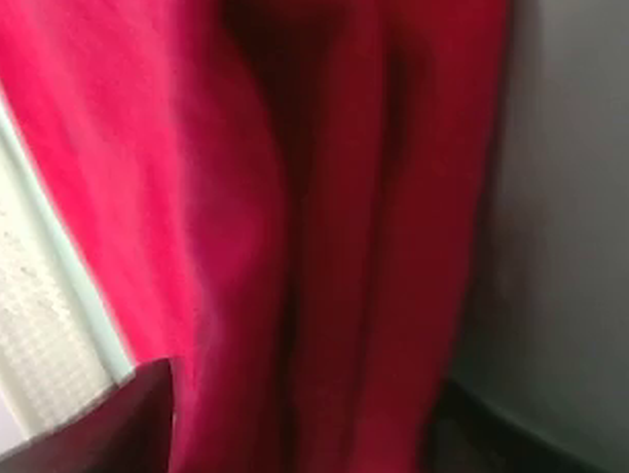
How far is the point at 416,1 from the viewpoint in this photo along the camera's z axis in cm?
8.8

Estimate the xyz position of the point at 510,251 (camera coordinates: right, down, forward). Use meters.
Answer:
(0.026, 0.002, 0.106)

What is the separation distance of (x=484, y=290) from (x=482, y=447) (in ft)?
0.085

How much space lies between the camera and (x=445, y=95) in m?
0.091

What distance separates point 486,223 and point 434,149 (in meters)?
0.018

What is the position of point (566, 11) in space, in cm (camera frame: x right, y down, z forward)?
(2.5, -2.3, 8.1)

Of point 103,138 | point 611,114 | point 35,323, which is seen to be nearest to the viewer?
point 611,114

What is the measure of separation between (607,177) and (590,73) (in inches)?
0.46

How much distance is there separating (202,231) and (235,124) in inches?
0.51

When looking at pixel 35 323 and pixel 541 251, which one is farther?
pixel 35 323

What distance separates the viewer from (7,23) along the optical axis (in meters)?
0.205

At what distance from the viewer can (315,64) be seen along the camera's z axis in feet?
0.300

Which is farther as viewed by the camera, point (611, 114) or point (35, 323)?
point (35, 323)

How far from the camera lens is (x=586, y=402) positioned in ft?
0.349

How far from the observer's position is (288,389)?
0.110 m

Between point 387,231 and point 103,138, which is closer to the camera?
point 387,231

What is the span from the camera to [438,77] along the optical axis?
0.295 ft

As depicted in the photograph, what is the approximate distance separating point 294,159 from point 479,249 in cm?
3.1

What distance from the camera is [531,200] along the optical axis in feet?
0.323

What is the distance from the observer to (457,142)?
0.309 ft

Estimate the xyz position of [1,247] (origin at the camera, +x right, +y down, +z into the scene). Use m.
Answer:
(-0.255, 0.009, 0.647)

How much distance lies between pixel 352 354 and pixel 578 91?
45 millimetres

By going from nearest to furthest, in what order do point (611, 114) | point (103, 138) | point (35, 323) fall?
point (611, 114)
point (103, 138)
point (35, 323)
